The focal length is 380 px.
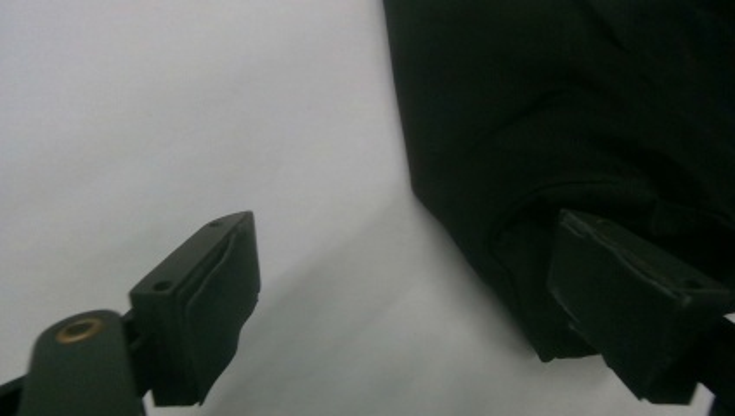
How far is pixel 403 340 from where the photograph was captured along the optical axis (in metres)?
0.13

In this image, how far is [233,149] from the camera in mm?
148

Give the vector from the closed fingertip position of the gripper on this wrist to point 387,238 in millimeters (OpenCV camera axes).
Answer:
(-2, 4, 32)

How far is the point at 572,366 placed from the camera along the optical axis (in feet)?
0.45

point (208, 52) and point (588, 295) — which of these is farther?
point (208, 52)

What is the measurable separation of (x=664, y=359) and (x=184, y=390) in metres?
0.08

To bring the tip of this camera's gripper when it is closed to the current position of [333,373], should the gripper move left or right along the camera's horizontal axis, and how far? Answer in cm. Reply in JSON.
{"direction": "left", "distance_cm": 2.1}

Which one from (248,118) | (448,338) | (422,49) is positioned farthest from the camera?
(422,49)

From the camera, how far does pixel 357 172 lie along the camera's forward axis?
0.507ft

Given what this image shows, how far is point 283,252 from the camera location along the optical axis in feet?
0.45

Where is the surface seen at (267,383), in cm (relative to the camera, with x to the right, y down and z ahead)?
(-3.1, 5.5, 11.8)

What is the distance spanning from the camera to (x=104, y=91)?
0.15m

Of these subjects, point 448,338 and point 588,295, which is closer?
point 588,295

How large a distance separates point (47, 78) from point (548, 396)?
0.22 meters

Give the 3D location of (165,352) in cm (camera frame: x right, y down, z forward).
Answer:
(-3.5, 2.5, 6.4)

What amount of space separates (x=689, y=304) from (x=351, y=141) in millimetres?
124

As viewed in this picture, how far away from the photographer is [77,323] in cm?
6.3

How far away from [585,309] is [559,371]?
0.07 meters

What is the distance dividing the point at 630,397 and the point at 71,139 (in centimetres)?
22.5

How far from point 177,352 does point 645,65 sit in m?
0.28

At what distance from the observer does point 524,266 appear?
13.2cm

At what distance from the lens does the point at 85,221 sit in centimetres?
12.7

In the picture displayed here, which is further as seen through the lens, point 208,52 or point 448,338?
point 208,52

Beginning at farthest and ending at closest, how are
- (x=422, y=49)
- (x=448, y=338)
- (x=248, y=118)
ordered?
(x=422, y=49) → (x=248, y=118) → (x=448, y=338)

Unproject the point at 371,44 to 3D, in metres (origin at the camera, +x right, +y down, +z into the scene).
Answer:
(0.002, -0.081, 0.185)

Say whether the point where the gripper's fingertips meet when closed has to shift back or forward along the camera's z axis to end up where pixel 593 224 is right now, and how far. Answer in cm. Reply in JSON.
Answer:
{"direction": "back", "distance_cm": 2.8}

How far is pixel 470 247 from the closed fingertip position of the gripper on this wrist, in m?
0.04
